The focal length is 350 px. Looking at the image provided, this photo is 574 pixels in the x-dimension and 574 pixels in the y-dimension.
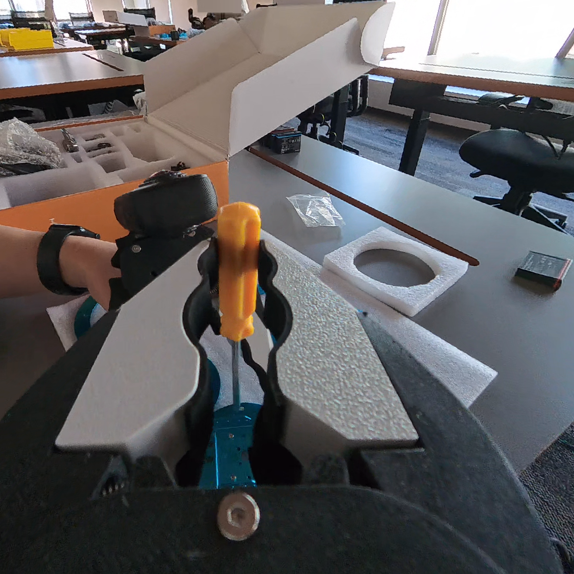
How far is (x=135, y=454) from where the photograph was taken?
2.41 inches

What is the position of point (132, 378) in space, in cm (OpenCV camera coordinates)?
(-3.4, 1.9, 7.3)

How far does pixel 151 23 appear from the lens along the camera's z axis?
324.3 cm

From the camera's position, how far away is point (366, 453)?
0.216 ft

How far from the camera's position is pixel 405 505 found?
0.183ft

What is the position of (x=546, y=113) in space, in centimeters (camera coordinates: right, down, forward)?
(77.2, -53.3, 115.5)

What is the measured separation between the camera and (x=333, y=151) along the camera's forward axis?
0.76 meters

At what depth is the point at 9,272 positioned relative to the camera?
277mm

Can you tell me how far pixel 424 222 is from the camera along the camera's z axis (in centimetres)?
53.0

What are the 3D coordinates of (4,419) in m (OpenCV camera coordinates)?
(-0.055, 0.025, 0.063)

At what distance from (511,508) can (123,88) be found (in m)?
1.63

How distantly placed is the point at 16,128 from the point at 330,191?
507 millimetres

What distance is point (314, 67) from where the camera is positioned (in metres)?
0.48

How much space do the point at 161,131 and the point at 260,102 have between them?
9.94 inches

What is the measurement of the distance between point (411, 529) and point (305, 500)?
0.048 feet

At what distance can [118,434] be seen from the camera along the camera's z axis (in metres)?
0.06
